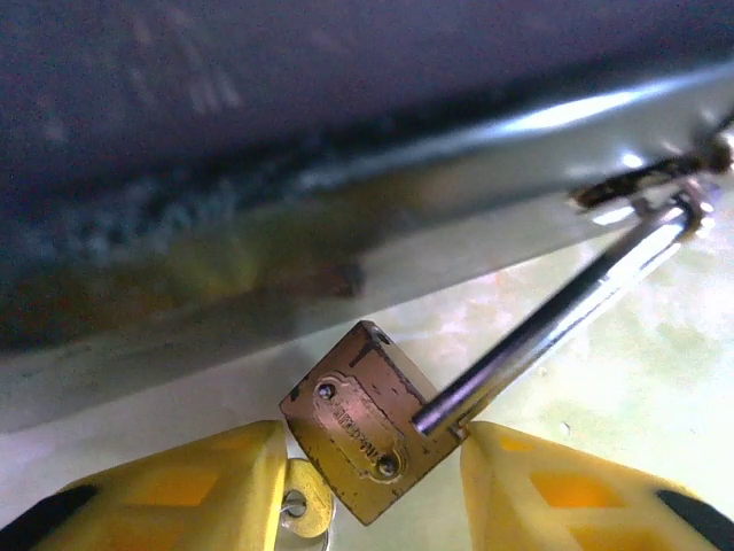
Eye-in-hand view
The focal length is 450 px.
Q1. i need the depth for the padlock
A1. About 8.4 centimeters from the camera.

